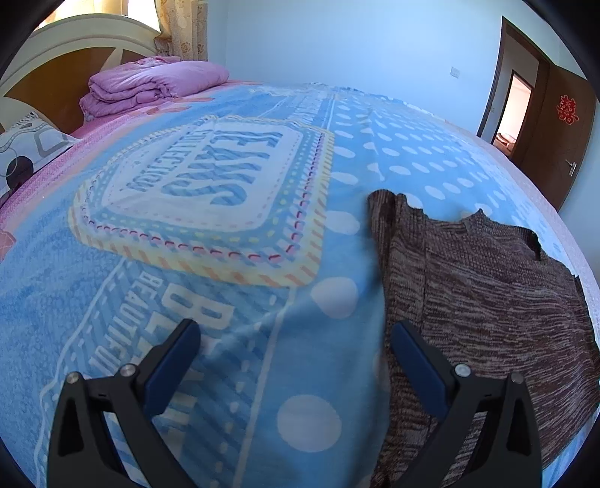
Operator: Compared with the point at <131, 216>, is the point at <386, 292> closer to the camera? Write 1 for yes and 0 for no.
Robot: 1
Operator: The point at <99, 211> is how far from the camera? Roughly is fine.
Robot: 16 cm.
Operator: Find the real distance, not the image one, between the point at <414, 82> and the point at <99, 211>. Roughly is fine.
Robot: 222 cm.
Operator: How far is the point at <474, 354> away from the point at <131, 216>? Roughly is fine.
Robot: 28 cm.
